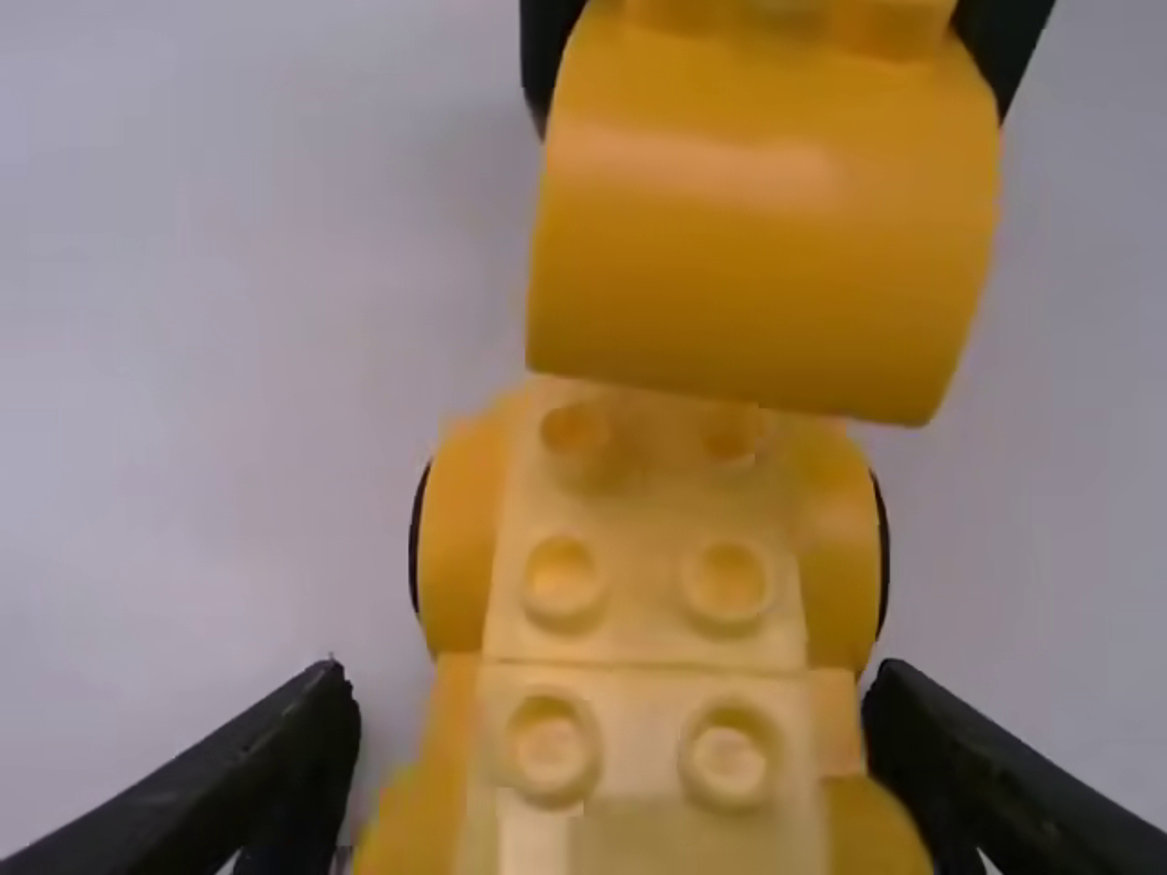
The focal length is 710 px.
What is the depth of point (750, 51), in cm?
5.4
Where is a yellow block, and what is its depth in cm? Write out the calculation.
Position in the image: (768, 192)
Opposite edges: (546, 165), (994, 220)
Apparent size = sqrt((994 - 546)^2 + (220 - 165)^2) = 451 px
Actual size: about 3.2 cm
Distance = focal length * actual size / apparent size = 710 * 3.2 / 451 = 5.0 cm
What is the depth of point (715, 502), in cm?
7.3
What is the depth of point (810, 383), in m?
0.06
